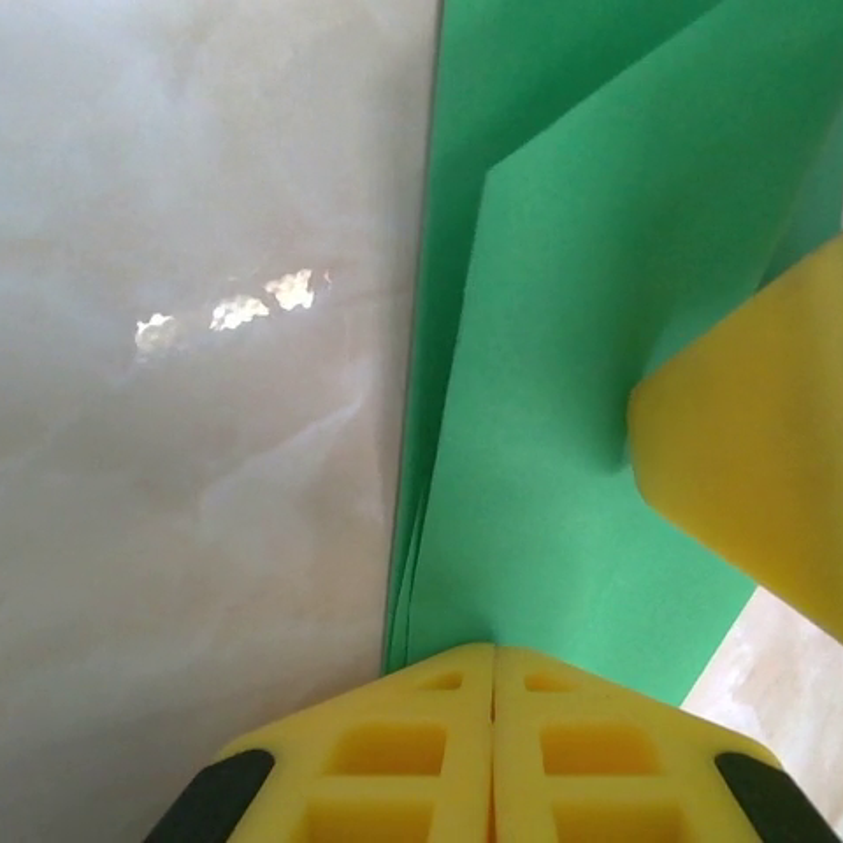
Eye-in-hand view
1. If the end effector should aim straight at the green paper sheet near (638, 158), what in-plane move is needed, in cm?
Right: 1.9 cm, then up: 6.4 cm
2. how far do the fingers have to go forward to get to the green paper sheet
Measure in cm.
Around 3.2 cm
